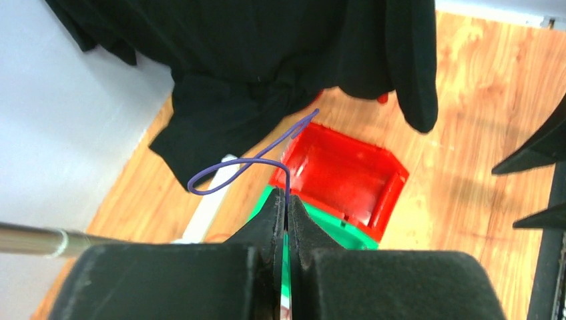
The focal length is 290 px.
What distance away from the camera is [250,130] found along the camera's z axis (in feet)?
1.70

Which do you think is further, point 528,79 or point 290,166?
point 528,79

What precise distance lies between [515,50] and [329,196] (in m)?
0.44

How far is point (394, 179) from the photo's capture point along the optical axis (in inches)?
17.02

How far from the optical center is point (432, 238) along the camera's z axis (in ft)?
1.43

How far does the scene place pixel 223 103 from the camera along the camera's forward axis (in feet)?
1.73

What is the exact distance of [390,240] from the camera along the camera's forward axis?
445 millimetres

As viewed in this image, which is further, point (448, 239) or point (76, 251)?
point (448, 239)

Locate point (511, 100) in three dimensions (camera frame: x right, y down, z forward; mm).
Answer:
(384, -108, 490)

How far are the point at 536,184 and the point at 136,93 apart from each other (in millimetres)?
692

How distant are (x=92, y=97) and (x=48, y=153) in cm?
10.7

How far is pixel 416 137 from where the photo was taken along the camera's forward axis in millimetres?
495

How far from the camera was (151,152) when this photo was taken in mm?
570

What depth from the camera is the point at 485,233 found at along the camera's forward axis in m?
0.43

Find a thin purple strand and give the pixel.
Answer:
(249, 162)

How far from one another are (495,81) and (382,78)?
0.32 meters

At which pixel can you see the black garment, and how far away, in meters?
(267, 60), 0.396 meters

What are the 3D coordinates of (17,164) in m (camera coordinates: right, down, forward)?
(-0.378, 0.002, 0.398)

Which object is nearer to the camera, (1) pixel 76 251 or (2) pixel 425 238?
(1) pixel 76 251
